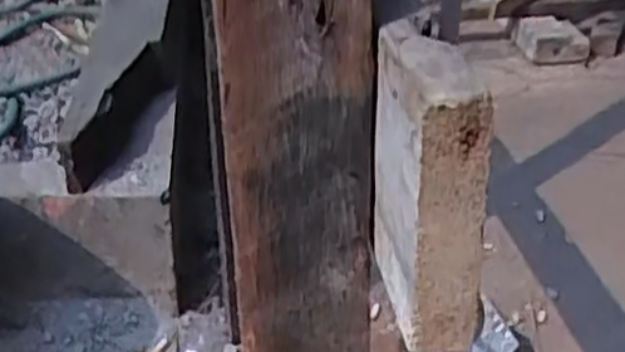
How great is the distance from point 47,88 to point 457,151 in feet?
3.708

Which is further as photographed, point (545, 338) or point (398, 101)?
point (545, 338)

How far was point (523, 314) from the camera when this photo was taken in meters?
1.130

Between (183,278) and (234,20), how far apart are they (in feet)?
2.900

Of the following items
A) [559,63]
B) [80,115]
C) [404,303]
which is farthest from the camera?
[559,63]

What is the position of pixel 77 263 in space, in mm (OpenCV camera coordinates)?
(-287, 106, 1041)

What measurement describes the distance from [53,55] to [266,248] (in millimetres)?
1173

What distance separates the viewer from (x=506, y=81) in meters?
1.765

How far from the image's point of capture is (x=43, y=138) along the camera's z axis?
1186mm

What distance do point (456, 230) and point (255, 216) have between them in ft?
0.320

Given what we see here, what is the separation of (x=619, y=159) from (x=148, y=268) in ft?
2.720

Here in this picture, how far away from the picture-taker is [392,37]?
300mm

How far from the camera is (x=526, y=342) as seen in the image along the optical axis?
107.8 cm

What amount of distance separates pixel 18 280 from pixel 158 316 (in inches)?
6.92

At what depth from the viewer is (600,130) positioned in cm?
153.8

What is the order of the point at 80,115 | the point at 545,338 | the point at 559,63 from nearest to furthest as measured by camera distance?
the point at 80,115 < the point at 545,338 < the point at 559,63

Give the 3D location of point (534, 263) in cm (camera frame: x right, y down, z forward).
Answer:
(30.7, 12.1, 121.0)

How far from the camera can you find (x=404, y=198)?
0.958 ft

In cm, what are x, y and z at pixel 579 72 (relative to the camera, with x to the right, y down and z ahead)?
(52.7, -20.4, 175.0)

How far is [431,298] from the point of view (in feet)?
0.954

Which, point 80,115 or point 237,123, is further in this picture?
point 80,115

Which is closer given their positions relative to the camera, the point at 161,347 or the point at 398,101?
the point at 398,101

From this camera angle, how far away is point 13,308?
1.037 meters
